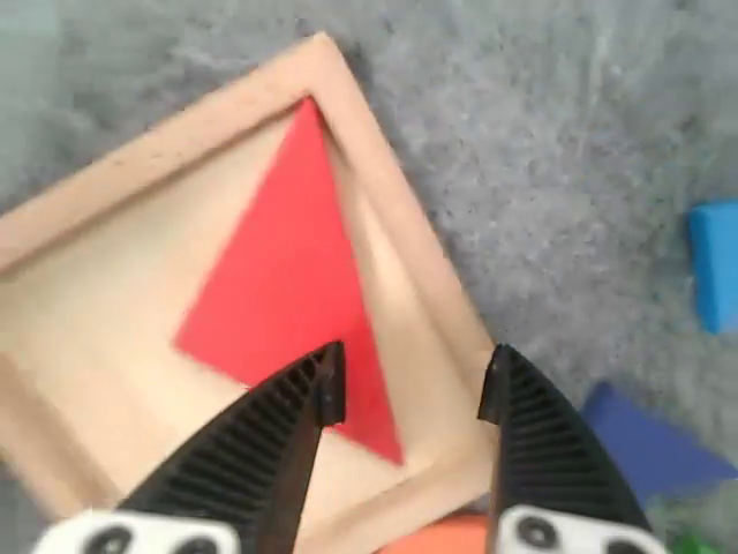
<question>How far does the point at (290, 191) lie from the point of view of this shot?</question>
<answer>126 mm</answer>
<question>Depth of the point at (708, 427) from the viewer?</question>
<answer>153 mm</answer>
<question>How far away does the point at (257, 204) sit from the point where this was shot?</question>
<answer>126 mm</answer>
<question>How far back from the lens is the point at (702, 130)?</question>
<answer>136 mm</answer>
